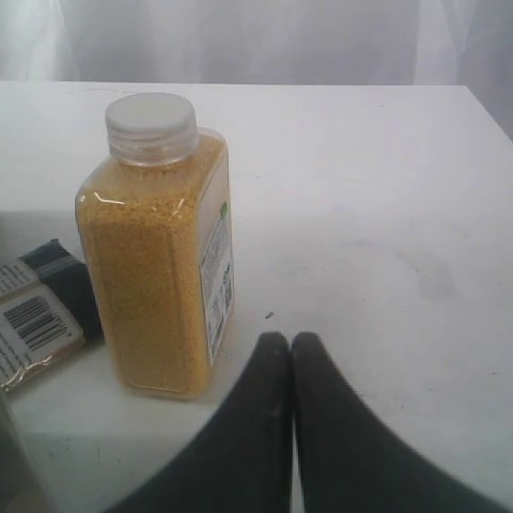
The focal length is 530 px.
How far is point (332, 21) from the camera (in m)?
0.725
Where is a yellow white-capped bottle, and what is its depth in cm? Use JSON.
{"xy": [154, 263], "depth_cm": 24.3}
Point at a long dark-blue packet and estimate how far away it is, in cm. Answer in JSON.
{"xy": [26, 321], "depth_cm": 32.2}
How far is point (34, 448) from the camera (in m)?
0.281
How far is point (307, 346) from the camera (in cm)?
10.9
